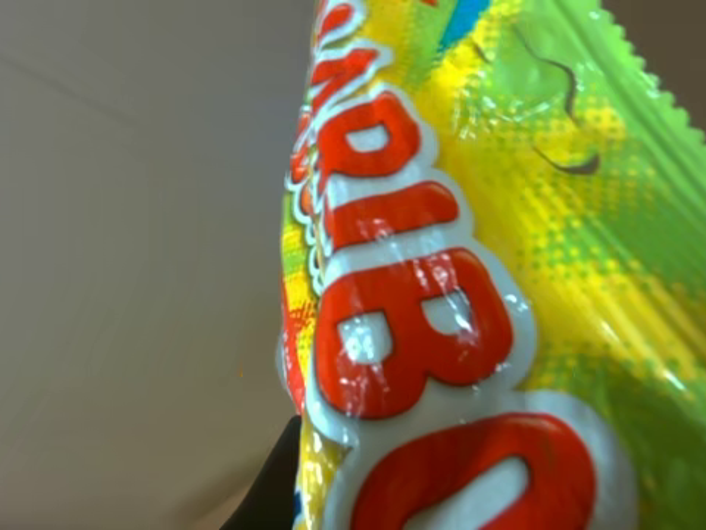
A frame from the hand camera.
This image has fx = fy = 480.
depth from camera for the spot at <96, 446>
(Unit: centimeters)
around 47.2 cm
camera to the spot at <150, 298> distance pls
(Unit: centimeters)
around 29.6 cm
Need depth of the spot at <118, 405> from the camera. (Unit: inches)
around 15.9 in
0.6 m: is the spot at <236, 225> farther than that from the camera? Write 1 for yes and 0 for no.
0
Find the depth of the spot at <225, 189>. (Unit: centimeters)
around 23.5 cm
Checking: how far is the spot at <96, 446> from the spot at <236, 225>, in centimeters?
around 35.9 cm
